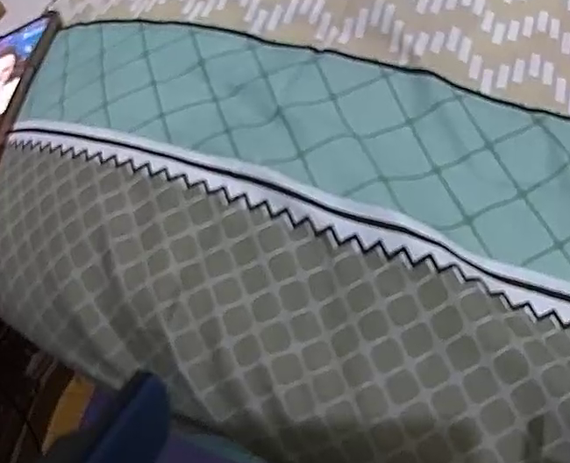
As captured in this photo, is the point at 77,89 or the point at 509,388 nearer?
the point at 509,388

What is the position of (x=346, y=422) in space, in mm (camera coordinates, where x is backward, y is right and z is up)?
(-174, 19, -64)

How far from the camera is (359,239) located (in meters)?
0.199

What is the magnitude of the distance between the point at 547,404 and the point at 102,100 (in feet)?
0.800

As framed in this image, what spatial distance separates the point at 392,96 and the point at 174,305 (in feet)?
0.424

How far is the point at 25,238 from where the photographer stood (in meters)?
0.242

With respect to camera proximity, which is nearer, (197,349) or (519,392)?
(519,392)

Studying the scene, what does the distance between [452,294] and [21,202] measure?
20.9 centimetres

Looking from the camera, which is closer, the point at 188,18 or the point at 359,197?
the point at 359,197

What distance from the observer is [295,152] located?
224mm

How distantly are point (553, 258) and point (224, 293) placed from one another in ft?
0.406

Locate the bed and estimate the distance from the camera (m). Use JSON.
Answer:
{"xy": [555, 137], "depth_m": 0.205}

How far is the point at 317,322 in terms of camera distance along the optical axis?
0.624ft

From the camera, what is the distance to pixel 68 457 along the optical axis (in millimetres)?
85

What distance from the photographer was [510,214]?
195 millimetres

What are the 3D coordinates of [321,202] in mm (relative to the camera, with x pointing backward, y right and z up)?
(-208, 14, 11)

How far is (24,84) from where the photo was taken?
0.996 ft

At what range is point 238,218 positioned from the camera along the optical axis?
21.4cm
